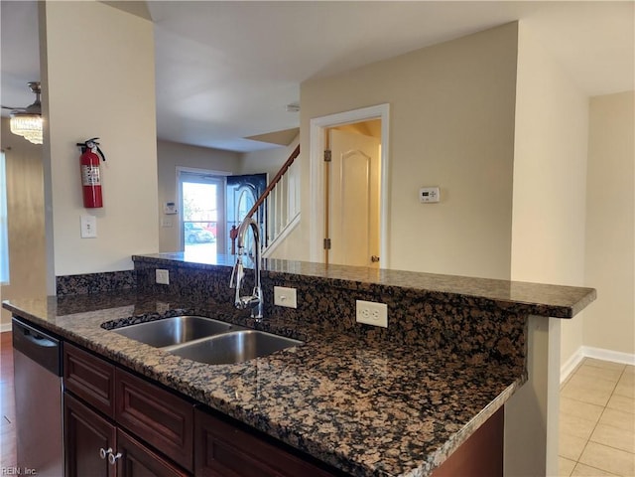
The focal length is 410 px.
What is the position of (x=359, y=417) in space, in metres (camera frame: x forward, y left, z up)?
(0.82, -0.08, -0.36)

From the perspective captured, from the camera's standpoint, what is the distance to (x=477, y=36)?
2.59 metres

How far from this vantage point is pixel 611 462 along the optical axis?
2.29 meters

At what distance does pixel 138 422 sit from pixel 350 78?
9.44 feet

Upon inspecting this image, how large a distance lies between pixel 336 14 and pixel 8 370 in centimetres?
380

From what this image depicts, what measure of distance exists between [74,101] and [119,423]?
1.68 meters

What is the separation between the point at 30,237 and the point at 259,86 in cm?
325

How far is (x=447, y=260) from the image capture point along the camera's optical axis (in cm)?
279

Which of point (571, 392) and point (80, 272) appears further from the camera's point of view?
point (571, 392)

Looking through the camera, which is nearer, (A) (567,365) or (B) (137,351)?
(B) (137,351)

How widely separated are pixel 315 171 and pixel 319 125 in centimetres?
39

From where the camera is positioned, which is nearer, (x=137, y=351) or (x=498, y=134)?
(x=137, y=351)

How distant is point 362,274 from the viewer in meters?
1.54

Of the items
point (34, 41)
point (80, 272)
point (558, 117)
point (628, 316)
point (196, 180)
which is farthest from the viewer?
point (196, 180)

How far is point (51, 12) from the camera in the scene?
2.03m

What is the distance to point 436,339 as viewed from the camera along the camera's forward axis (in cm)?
121

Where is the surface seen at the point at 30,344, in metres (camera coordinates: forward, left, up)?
(1.71, 1.20, -0.44)

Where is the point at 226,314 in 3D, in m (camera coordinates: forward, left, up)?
(1.69, 0.37, -0.31)

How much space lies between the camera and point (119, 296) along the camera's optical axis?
83.6 inches

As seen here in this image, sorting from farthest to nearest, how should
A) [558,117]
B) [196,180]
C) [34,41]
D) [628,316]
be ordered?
[196,180], [628,316], [558,117], [34,41]

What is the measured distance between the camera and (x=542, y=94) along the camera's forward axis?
2.85 metres

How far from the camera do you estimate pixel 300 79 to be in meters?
3.53

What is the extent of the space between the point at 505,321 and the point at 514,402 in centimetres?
22
